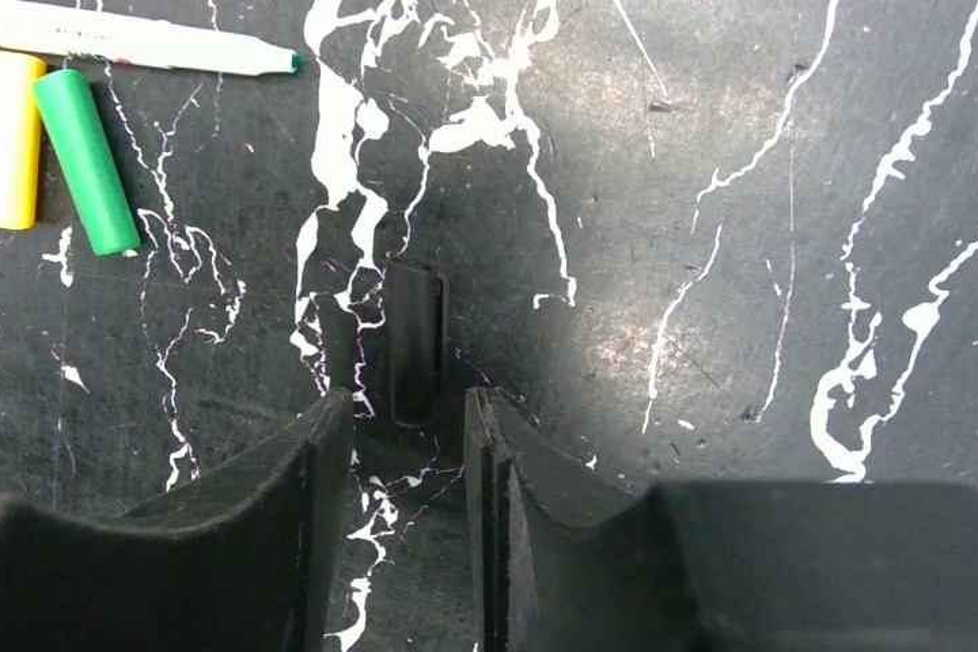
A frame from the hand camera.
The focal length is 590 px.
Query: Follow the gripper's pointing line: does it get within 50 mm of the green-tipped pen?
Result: no
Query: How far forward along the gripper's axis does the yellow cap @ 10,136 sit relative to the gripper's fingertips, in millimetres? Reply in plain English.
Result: 43 mm more.
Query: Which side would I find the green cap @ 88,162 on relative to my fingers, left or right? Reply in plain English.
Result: Left, I think.
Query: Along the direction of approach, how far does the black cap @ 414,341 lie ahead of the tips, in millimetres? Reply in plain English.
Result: Looks like 10 mm.
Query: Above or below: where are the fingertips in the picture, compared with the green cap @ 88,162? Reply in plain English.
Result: The fingertips appear below the green cap @ 88,162 in the picture.
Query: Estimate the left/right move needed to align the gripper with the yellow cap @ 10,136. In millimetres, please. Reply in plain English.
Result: Just about 93 mm to the left.
